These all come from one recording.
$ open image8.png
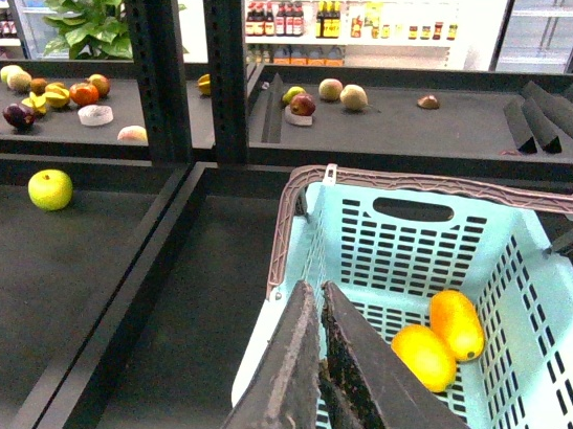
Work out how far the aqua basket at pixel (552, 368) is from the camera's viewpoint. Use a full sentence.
The aqua basket at pixel (552, 368) lies at roughly 398 millimetres from the camera.
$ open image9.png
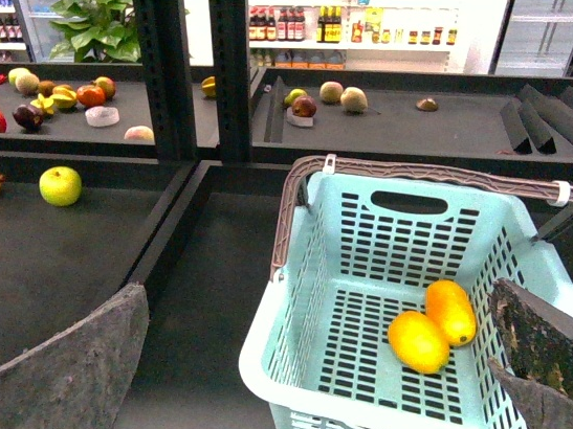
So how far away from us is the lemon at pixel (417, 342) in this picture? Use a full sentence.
The camera is separated from the lemon at pixel (417, 342) by 535 millimetres.
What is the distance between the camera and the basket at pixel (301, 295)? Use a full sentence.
The z-distance from the camera to the basket at pixel (301, 295) is 493 millimetres.
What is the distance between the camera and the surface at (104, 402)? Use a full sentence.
The surface at (104, 402) has a depth from the camera of 82 millimetres.
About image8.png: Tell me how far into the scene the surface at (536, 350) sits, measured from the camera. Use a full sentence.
The surface at (536, 350) has a depth from the camera of 422 millimetres.
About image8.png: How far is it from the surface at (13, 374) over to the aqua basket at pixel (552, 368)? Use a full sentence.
From the surface at (13, 374) to the aqua basket at pixel (552, 368) it is 614 millimetres.
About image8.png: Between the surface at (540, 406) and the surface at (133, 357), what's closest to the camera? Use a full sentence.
Looking at the surface at (540, 406) and the surface at (133, 357), the camera sits closer to the surface at (540, 406).
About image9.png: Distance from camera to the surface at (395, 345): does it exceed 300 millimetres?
yes
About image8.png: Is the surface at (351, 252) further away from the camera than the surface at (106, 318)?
yes
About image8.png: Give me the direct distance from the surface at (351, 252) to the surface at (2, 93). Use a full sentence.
Between the surface at (351, 252) and the surface at (2, 93), the distance is 1516 millimetres.
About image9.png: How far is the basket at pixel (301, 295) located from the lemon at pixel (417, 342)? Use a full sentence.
As the crow flies, the basket at pixel (301, 295) to the lemon at pixel (417, 342) is 168 millimetres.
